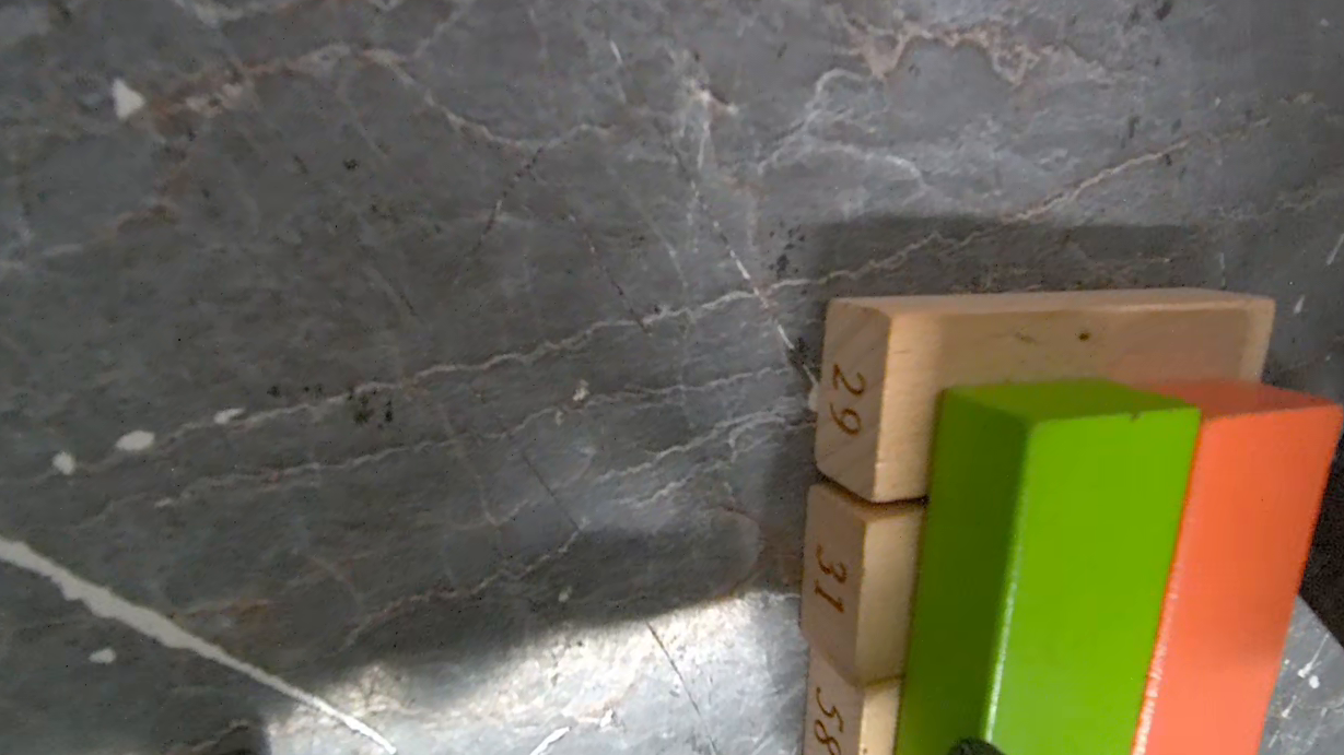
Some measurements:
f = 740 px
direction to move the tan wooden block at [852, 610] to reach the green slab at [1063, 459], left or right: right
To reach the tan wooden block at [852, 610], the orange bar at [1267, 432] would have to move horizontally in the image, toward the left.
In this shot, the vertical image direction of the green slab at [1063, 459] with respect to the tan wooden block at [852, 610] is up.
